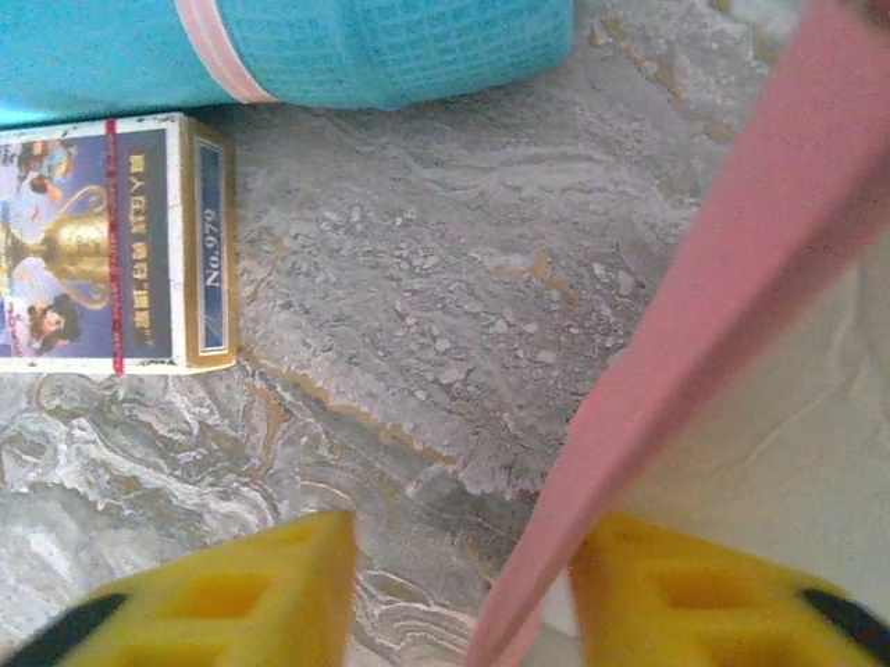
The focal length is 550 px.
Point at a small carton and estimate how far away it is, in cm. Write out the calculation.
Pixel: (118, 207)
Edge pixels: (118, 120), (118, 373)
Size in the image = 373 − 120 = 253 px
Physical size ≈ 5.9 cm
Distance = focal length × physical size / size in the image = 550 × 5.9 / 253 = 12.8 cm
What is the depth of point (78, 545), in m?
0.157
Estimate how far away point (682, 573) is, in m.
0.070
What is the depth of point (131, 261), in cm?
12.6
